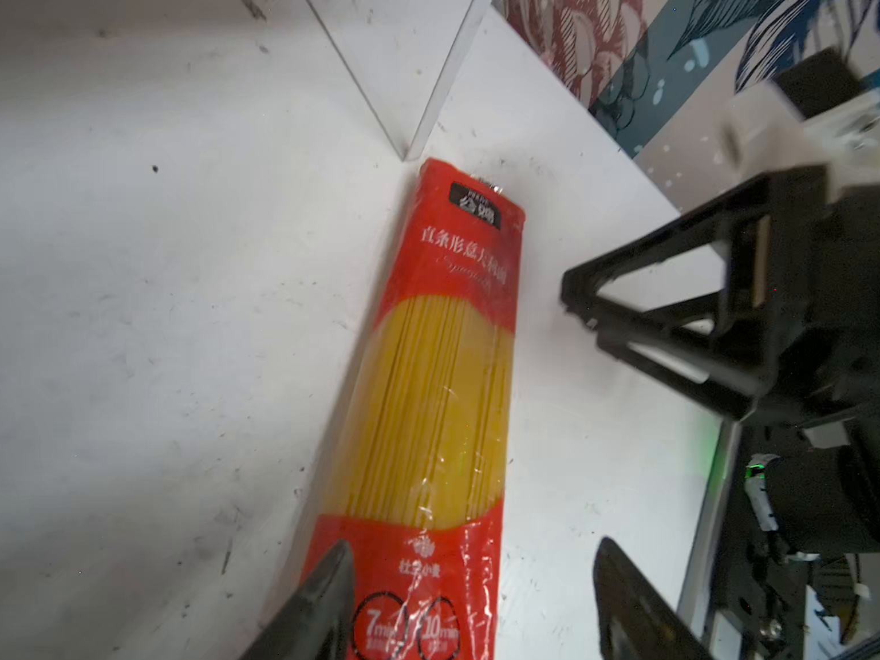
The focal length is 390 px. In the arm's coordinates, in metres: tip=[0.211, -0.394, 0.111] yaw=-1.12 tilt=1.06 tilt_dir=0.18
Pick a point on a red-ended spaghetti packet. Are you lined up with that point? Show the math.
Red-ended spaghetti packet: pixel (414, 499)
Going straight down, the gripper lands at: (388, 565)
Gap right in the image ≈ 0.009 m
Gap up in the image ≈ 0.023 m
Image right, in the arm's axes = (cos(yaw), sin(yaw)) = (cos(-1.12), sin(-1.12)) = (0.436, -0.900)
Image up, in the arm's axes = (-sin(yaw), cos(yaw)) = (0.900, 0.436)
Move = gap right * image right + gap up * image up = 0.009 * (0.436, -0.900) + 0.023 * (0.900, 0.436) = (0.025, 0.002) m
Goal = tip + move = (0.211, -0.394) + (0.025, 0.002) = (0.236, -0.392) m
Length of the move = sqrt(0.025^2 + 0.002^2) = 0.025 m
Lined up (within 0.02 m)? 0.025 >= 0.02, so no
